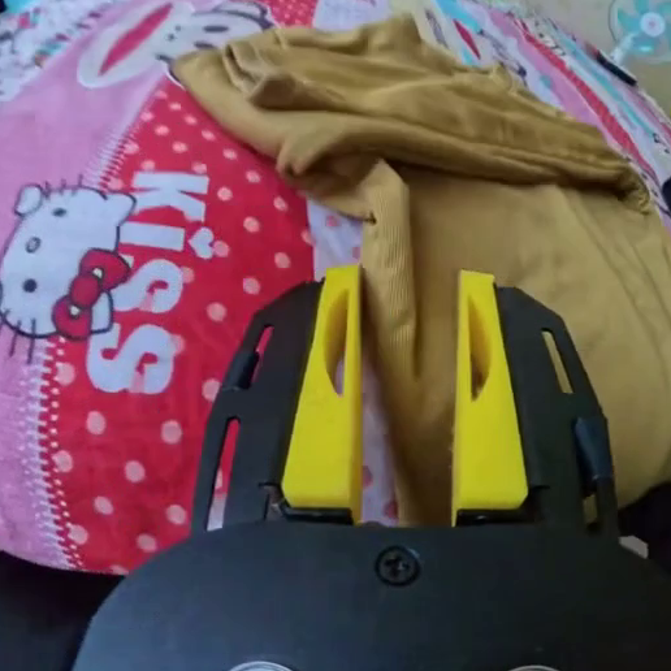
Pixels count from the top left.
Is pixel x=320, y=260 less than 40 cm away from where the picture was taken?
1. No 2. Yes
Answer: 2. Yes
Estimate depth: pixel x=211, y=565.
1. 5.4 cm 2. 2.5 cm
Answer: 1. 5.4 cm
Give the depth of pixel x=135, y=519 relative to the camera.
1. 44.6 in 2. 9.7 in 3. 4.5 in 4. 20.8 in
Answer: 3. 4.5 in
